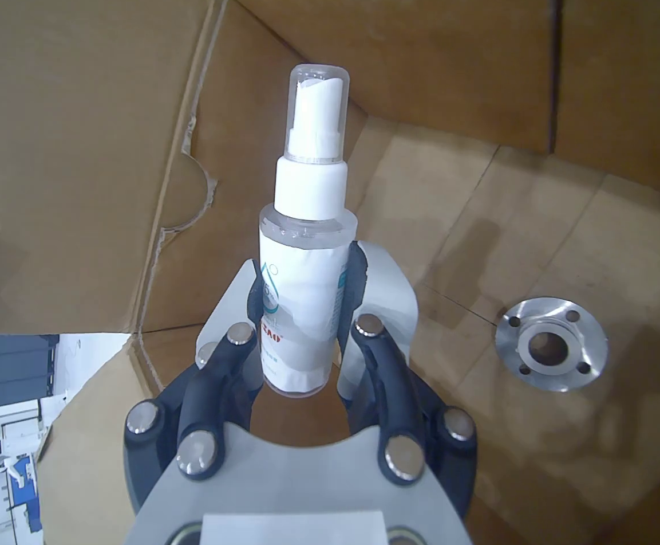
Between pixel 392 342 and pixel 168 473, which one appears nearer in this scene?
pixel 168 473

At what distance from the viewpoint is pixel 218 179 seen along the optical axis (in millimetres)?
177

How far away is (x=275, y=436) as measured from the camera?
0.560ft

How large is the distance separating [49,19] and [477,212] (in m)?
0.26

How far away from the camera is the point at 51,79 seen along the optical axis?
0.349 feet

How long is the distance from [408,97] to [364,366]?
17.0cm

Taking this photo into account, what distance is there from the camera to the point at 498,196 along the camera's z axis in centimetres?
18.8

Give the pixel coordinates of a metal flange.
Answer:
[552,351]

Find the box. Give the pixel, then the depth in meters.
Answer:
(95, 146), 0.129 meters

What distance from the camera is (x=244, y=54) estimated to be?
0.15m

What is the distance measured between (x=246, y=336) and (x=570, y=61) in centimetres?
14.2

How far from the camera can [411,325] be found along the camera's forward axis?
0.316 feet

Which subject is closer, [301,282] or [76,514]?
[301,282]

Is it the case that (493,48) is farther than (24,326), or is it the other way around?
(24,326)

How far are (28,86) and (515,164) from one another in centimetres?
27.1

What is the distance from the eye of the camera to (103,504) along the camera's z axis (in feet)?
0.45

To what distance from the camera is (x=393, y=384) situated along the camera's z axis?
72mm

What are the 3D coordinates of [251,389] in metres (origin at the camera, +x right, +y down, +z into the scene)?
(-0.025, 0.036, 0.083)

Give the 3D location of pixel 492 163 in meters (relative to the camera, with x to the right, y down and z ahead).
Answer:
(0.110, -0.074, 0.189)
